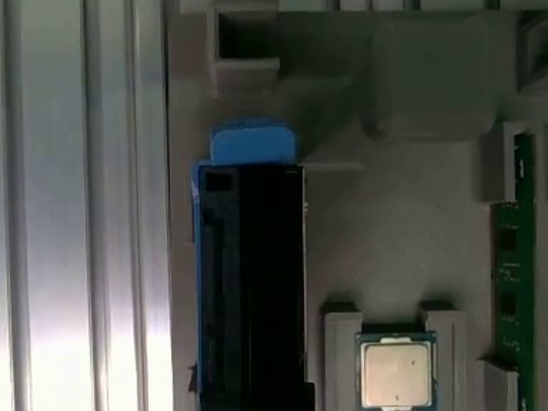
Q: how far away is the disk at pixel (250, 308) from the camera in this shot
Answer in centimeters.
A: Somewhere near 12.4 cm.
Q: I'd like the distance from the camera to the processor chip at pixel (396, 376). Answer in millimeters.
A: That's 261 mm.
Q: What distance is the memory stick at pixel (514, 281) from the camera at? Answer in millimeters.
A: Somewhere near 264 mm.
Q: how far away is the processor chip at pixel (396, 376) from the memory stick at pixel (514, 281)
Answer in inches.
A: Just about 2.7 in.
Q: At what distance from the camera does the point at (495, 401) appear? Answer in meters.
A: 0.265 m or so.
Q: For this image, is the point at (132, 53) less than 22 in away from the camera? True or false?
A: true
